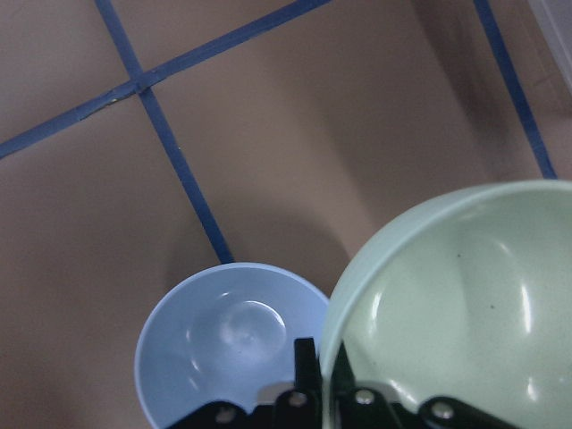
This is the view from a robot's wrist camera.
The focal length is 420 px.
Q: Looking at this photo, what's the depth of the spot at pixel 107,319?
(A) 12.1 inches
(B) 21.6 inches
(C) 38.6 inches
A: A
Q: How far does the spot at pixel 92,172 sit from the spot at pixel 107,319?
(A) 2.2 inches
(B) 8.5 inches
(C) 4.3 inches
A: C
Q: Find the real distance, not the image one, between the spot at pixel 315,210 and the spot at pixel 544,293.
(A) 2.0 inches
(B) 1.2 inches
(C) 3.6 inches
(D) 6.3 inches
A: D
Q: Which is closer: the spot at pixel 54,131, the spot at pixel 544,293?
(A) the spot at pixel 54,131
(B) the spot at pixel 544,293
A: B
Q: please estimate depth for the spot at pixel 315,210
(A) 12.0 inches
(B) 17.0 inches
(C) 8.5 inches
A: A
